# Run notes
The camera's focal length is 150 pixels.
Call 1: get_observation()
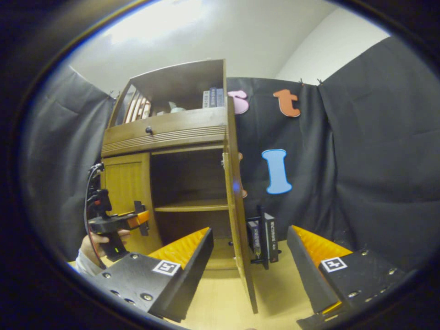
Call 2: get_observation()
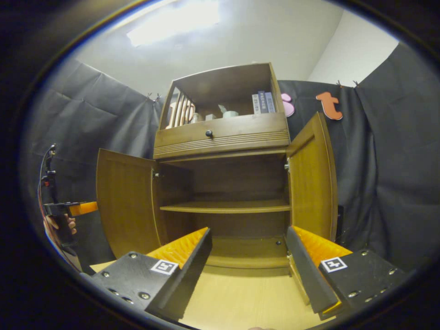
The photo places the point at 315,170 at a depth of 22 cm.
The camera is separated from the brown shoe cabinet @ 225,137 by 53 cm.
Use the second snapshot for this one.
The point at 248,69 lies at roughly 65 cm from the camera.
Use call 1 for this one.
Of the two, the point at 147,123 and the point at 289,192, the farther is the point at 289,192.
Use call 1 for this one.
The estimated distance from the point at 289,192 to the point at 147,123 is 66 cm.
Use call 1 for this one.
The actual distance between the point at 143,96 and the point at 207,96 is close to 40 cm.
